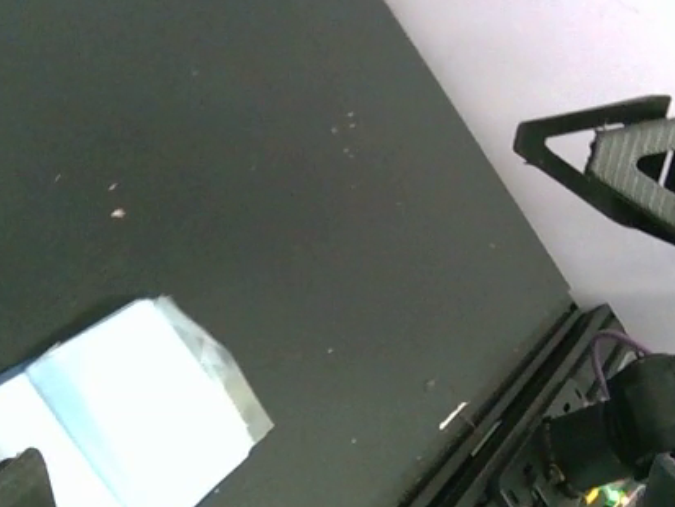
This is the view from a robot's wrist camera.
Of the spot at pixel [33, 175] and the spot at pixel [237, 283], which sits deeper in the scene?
The spot at pixel [237, 283] is deeper.
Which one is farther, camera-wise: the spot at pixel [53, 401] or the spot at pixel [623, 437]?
The spot at pixel [623, 437] is further away.
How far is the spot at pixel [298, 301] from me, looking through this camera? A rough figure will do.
The depth is 43 cm.
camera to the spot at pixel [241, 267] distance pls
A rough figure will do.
I'd estimate 41 cm.
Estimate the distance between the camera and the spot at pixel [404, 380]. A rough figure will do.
About 46 cm.
